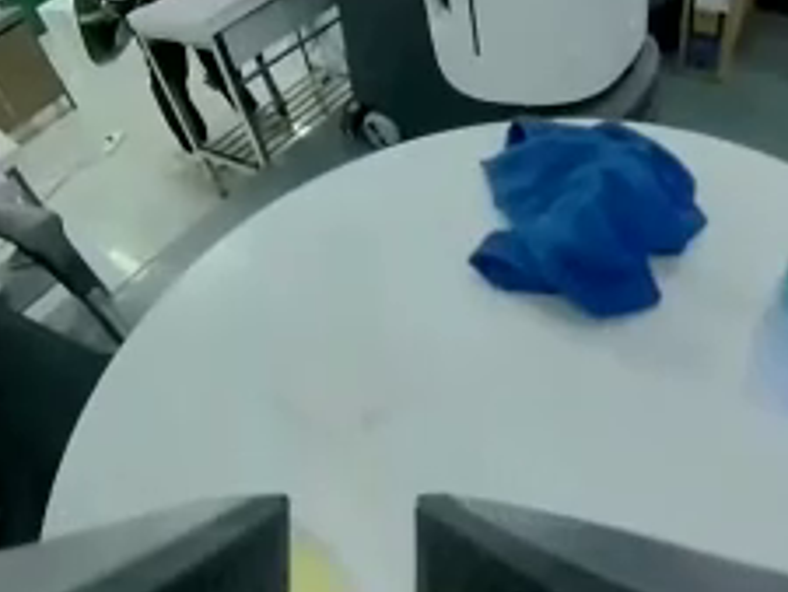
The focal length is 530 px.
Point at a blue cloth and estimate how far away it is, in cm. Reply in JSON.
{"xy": [583, 204], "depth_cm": 24.1}
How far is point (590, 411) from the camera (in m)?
0.210
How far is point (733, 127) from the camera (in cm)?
121.8
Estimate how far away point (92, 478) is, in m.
0.244
